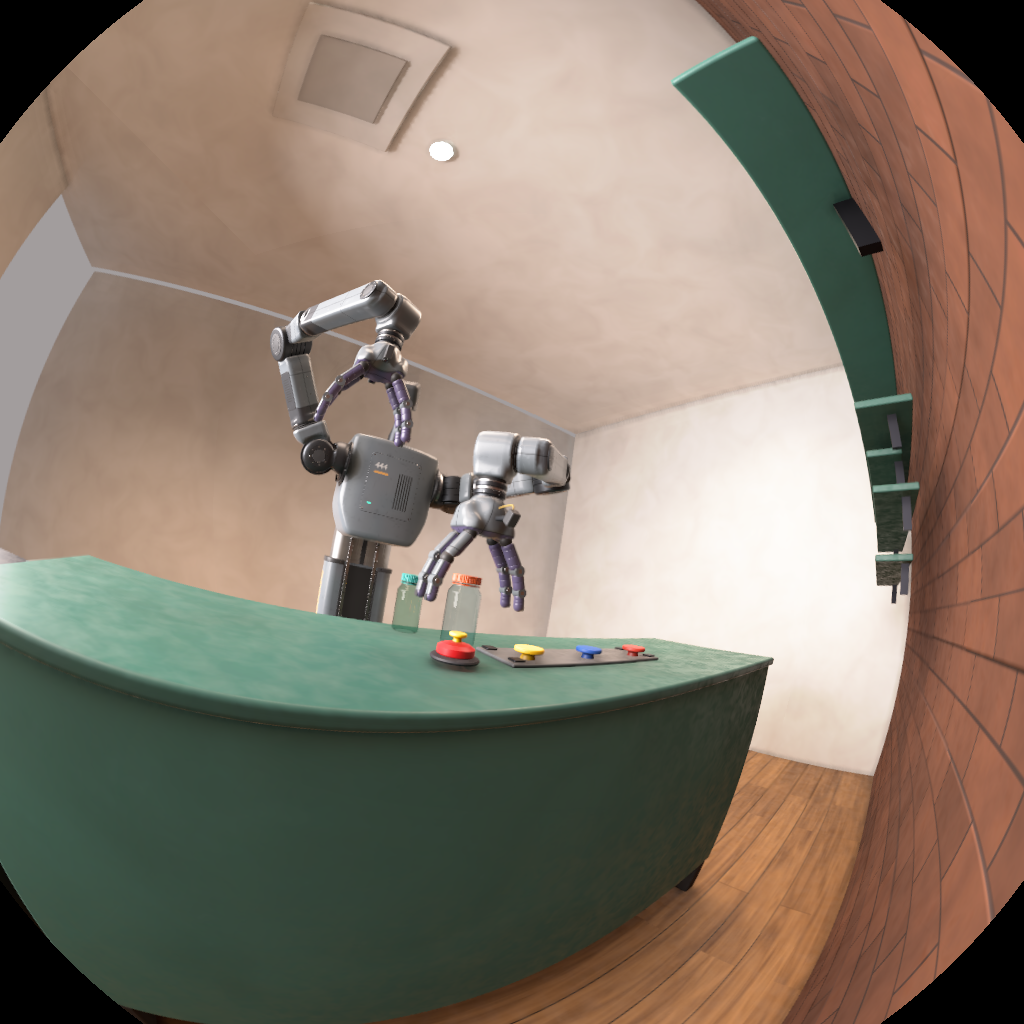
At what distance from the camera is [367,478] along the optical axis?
3.426 feet

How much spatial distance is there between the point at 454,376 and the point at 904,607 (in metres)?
4.298

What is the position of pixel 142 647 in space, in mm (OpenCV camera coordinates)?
(-362, 133, 229)

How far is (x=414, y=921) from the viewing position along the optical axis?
0.285 meters

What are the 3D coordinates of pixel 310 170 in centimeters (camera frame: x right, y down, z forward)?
(-112.2, -190.2, 128.8)

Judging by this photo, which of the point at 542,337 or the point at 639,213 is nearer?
the point at 639,213

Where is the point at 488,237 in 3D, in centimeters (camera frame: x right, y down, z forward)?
(-14.0, -163.6, 185.5)

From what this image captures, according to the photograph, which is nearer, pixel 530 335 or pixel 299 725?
pixel 299 725

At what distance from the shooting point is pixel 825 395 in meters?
2.157

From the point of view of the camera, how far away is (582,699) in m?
0.460

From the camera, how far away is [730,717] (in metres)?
0.764

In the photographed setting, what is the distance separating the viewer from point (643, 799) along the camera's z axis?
549 mm

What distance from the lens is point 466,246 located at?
6.383 feet

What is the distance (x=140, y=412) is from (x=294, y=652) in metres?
3.521

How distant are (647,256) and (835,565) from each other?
7.730 ft

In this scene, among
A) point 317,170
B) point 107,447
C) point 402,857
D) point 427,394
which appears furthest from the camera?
point 427,394

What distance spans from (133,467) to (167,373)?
874 mm

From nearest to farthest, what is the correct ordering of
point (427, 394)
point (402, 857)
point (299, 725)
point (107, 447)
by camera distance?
1. point (299, 725)
2. point (402, 857)
3. point (107, 447)
4. point (427, 394)

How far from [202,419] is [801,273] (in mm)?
4513

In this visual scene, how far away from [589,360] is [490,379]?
1.073m

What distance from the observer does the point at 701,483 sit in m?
3.045

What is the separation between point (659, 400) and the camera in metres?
3.418
